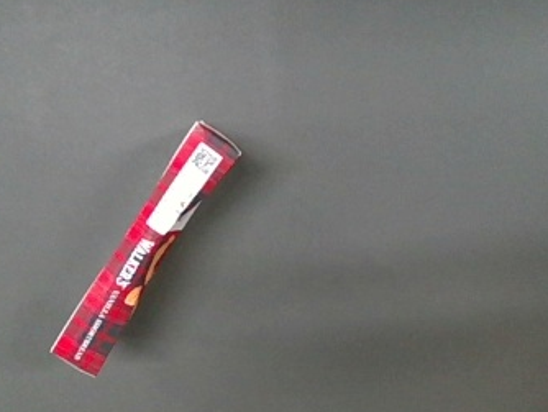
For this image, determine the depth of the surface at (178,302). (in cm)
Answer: 56.5
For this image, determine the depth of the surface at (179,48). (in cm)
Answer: 53.8
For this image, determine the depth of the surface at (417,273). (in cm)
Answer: 58.1
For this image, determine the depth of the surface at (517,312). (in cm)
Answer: 59.4
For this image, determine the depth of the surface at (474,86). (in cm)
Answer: 56.3
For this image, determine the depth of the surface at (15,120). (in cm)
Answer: 53.2
